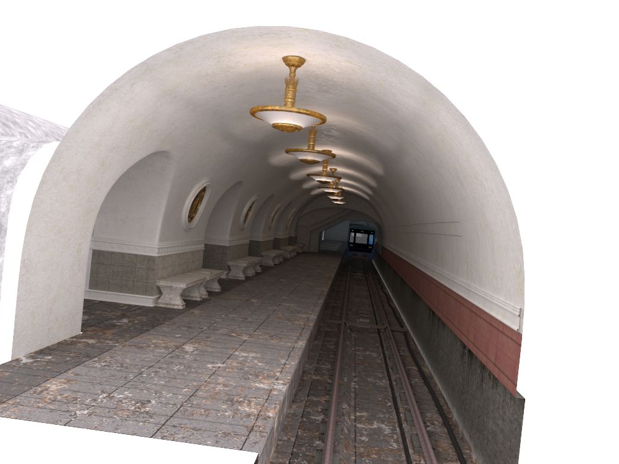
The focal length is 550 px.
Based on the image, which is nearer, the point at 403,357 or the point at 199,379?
the point at 199,379

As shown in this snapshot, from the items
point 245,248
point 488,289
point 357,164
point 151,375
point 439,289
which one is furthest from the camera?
point 245,248

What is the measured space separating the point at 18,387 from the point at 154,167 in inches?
207

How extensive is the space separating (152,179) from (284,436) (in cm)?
530

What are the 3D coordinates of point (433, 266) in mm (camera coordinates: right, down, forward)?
(2776, 765, 12357)

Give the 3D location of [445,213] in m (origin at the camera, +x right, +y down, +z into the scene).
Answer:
(2.48, -0.33, 10.04)

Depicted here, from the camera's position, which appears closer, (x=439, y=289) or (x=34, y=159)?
(x=34, y=159)

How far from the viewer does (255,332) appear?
9.22 m

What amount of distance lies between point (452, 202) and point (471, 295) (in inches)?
64.9

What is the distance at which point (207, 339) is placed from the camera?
8.32 metres

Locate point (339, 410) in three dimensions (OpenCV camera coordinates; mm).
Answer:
(469, 2774, 8573)

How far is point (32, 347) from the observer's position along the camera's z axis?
6675mm

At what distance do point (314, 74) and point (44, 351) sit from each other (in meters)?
5.08

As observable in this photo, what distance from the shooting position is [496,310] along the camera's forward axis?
686 centimetres

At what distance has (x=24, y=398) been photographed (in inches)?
203

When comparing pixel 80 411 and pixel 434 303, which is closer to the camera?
pixel 80 411

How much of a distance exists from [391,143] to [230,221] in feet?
23.7

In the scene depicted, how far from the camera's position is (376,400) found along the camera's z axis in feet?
32.4

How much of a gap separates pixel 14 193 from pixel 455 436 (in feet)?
24.4

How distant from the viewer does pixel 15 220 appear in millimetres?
8001

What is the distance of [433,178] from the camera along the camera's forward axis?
9691 mm

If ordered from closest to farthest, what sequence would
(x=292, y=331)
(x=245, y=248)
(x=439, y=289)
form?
(x=292, y=331), (x=439, y=289), (x=245, y=248)

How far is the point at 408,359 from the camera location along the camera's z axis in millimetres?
12799
